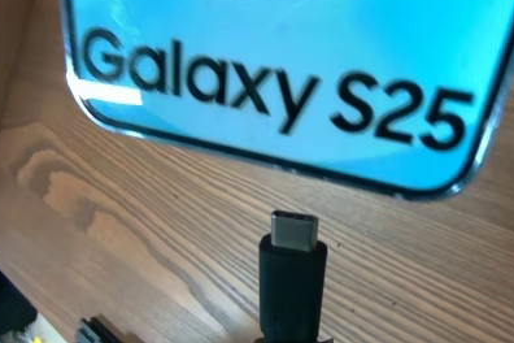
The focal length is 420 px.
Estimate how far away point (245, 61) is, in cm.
6.2
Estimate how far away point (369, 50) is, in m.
0.06
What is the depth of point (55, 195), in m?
0.59
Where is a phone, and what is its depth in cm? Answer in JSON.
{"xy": [325, 74], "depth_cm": 5.9}
